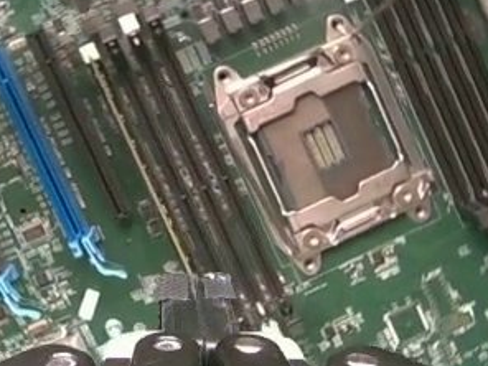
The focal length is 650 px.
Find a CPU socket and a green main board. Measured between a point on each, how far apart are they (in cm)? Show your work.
CPU socket: pixel (320, 137), depth ≈ 29.4 cm
Green main board: pixel (416, 289), depth ≈ 29.9 cm
Gap in the image plane ≈ 8.4 cm
Depth gap = 29.9 - 29.4 = 0.5 cm
Straight-line distance = √(gap in the image plane² + depth gap²) = √(8.4² + 0.5²) = 8.4 cm
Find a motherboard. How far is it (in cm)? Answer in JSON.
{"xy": [236, 75], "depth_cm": 29.2}
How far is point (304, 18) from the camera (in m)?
0.293
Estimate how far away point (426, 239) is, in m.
0.299
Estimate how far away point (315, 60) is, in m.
0.292
